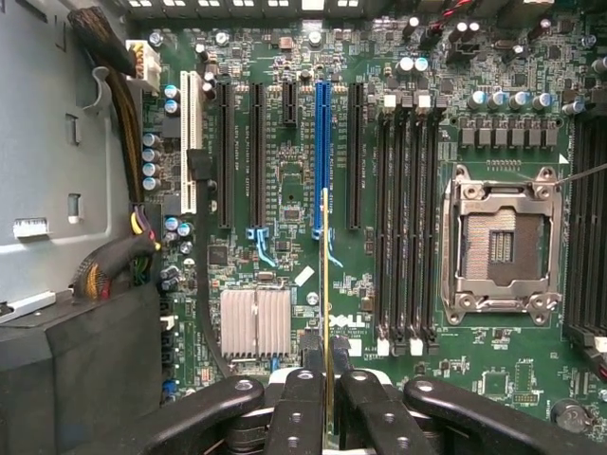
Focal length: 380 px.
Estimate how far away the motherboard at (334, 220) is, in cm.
24.3
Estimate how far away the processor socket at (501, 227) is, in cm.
24.6
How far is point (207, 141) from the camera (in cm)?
24.0
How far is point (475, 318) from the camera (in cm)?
24.5
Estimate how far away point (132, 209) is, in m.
0.218
